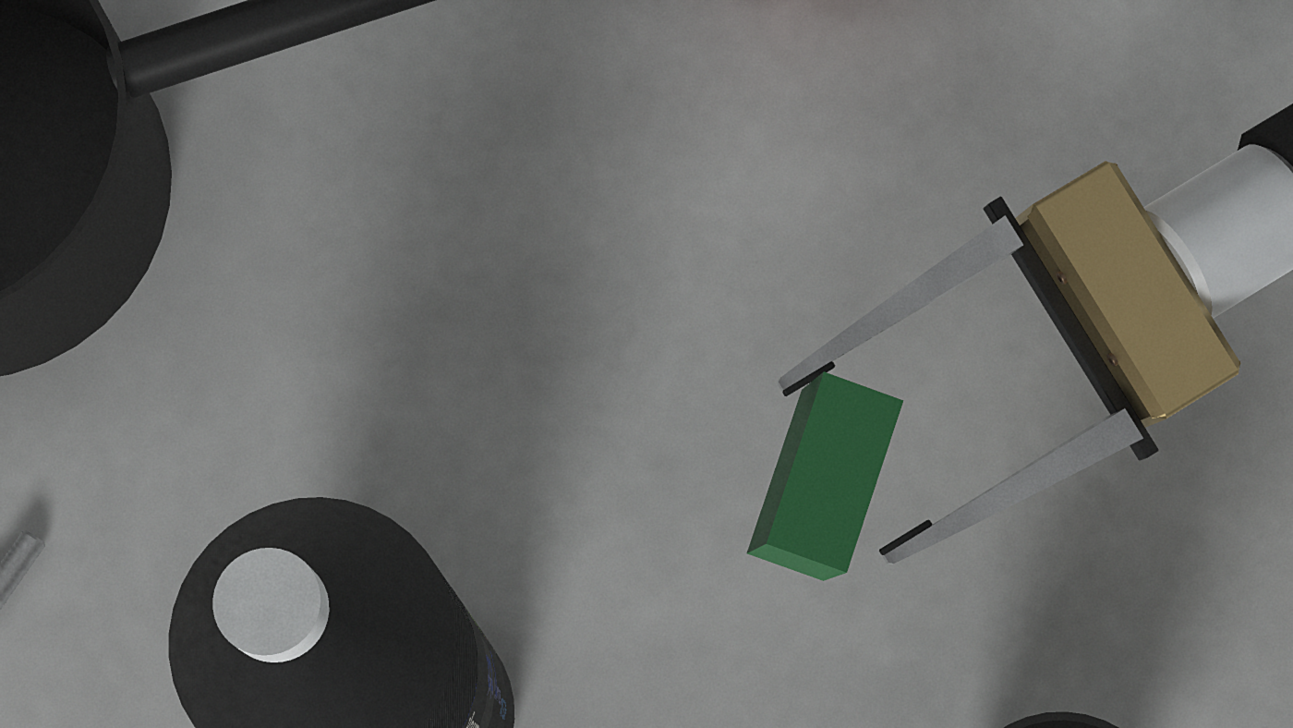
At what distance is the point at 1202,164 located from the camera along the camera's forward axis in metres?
1.058

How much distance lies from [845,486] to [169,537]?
30.1cm

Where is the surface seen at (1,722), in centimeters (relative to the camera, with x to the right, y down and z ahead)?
(-25.5, 14.2, 101.9)

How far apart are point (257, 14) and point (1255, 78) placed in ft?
1.345

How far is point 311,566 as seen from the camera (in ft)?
2.425

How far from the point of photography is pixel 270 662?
72.6cm

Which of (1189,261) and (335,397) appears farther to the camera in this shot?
(335,397)

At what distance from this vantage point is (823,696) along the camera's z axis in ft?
3.320

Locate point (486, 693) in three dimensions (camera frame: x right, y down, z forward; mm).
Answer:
(-56, 115, 896)

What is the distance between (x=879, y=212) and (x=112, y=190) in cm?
30.9

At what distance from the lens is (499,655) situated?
1.020 metres

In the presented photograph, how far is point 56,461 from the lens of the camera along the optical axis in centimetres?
104.3

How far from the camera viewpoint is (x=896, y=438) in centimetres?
103.5

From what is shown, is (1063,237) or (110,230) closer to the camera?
(1063,237)

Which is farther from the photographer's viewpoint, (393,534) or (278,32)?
(278,32)

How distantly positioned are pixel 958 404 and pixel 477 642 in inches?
10.20

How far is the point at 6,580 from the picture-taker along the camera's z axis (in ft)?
3.353

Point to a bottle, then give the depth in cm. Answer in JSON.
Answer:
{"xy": [329, 628], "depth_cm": 73.1}
